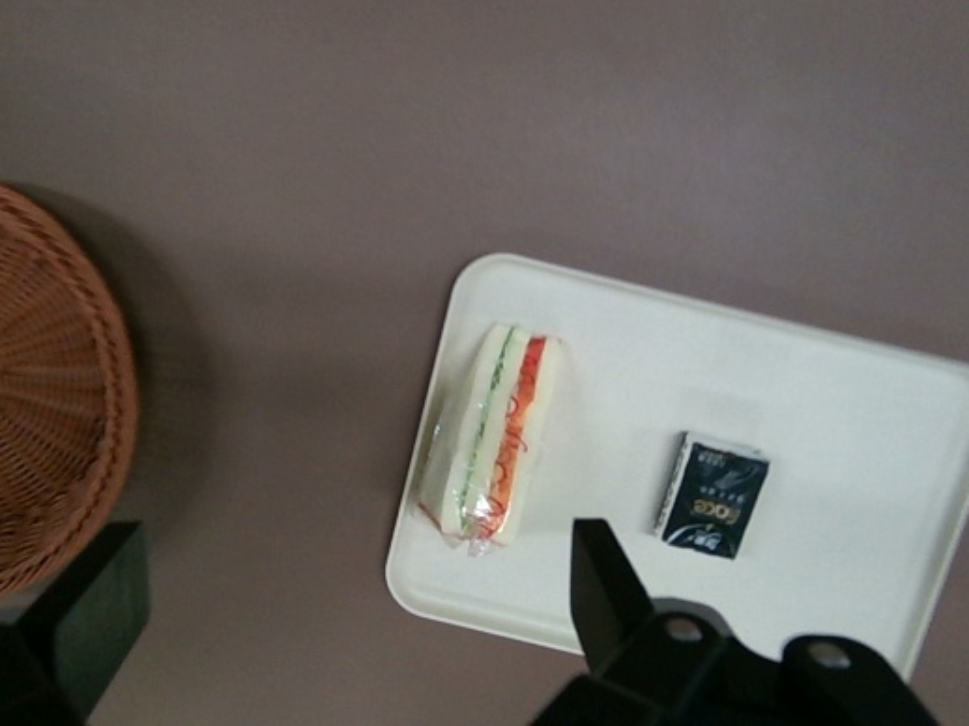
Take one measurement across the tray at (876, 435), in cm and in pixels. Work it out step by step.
True size ≈ 38.0 cm
Opposite edges: (419, 424), (952, 552)
Size in the image = √((952 − 419)² + (552 − 424)²) = 548 px
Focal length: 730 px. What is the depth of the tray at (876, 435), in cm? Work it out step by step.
Distance from the camera = focal length × true size / size in the image = 730 × 38.0 / 548 = 50.6 cm
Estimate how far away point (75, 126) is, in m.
0.488
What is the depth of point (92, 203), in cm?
49.4
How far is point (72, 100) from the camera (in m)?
0.486
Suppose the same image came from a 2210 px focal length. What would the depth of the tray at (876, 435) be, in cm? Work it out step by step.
Distance from the camera = focal length × true size / size in the image = 2210 × 38.0 / 548 = 153.2 cm
